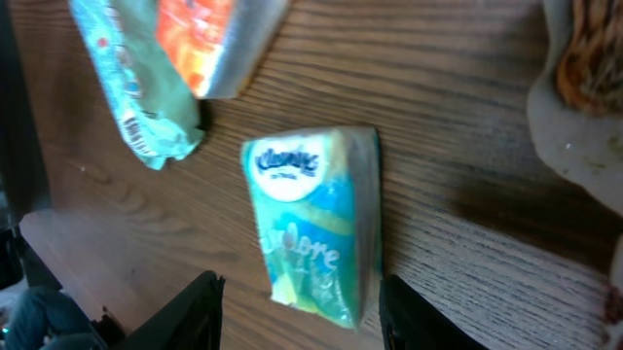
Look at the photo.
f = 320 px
Which one is farther, camera-wise: the spot at x=449, y=195 or the spot at x=605, y=172? Answer: The spot at x=449, y=195
For the spot at x=459, y=134 and the spot at x=115, y=149, which is farther from the camera? Answer: The spot at x=115, y=149
Based on this photo, what's the distance between the spot at x=367, y=27 and the spot at x=605, y=172? (Unit: inches) Answer: 3.5 inches
Estimate depth: the spot at x=367, y=27. (Unit: inches) Answer: 4.7 inches
Need depth of the spot at x=511, y=218 from the camera. (Unit: inches) Answer: 4.1 inches
